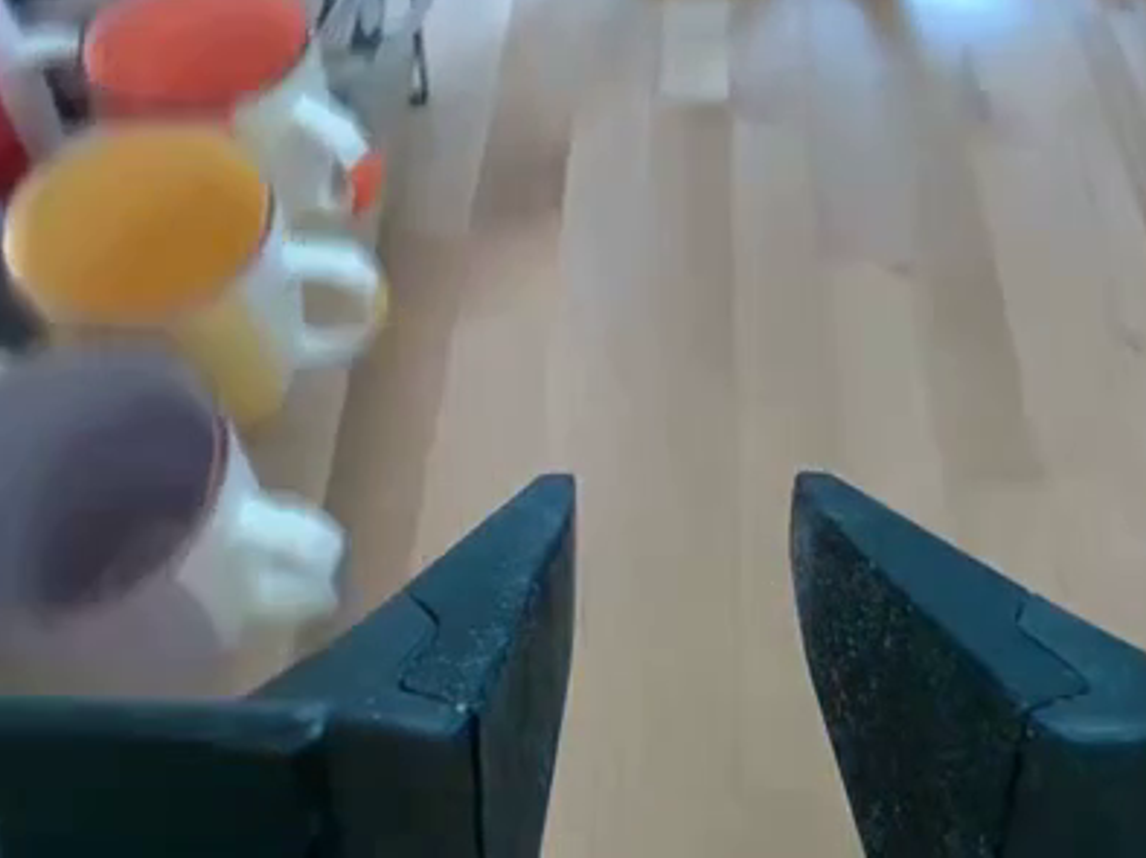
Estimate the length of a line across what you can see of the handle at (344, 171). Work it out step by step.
Actual size ≈ 4.5 cm
Endpoints: (322, 99), (357, 213)
Size in the image = √((357 - 322)² + (213 - 99)²) = 119 px
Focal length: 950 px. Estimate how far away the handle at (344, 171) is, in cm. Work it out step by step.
Depth = focal length · actual size / size in the image = 950 · 4.5 / 119 = 35.9 cm
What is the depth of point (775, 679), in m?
0.375
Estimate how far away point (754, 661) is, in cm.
37.9
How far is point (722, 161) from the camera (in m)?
0.540
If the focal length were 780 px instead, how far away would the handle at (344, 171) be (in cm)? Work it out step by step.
Depth = focal length · actual size / size in the image = 780 · 4.5 / 119 = 29.5 cm
